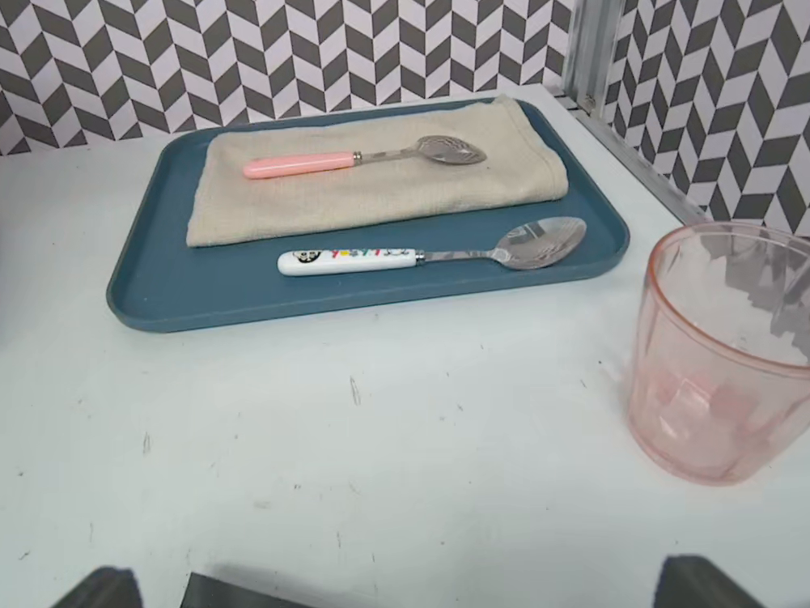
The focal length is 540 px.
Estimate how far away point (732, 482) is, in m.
0.22
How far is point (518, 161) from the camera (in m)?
0.39
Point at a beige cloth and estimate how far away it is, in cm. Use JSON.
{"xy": [244, 209], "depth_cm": 36.4}
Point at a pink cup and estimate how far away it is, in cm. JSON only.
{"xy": [756, 377], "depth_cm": 17.3}
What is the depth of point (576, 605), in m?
0.19
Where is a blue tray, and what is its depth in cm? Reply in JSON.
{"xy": [174, 286], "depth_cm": 32.3}
